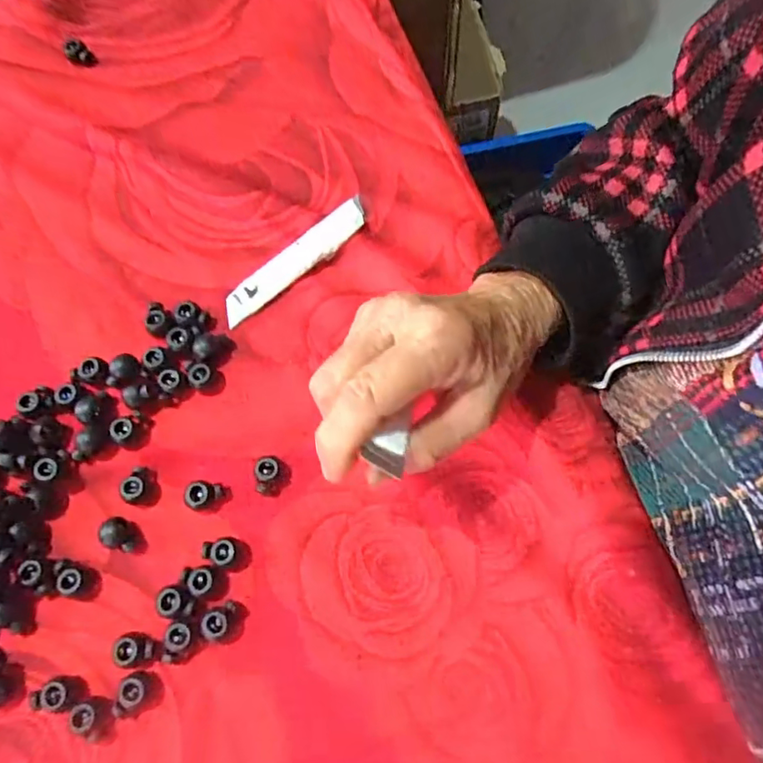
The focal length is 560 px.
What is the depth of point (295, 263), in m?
0.325
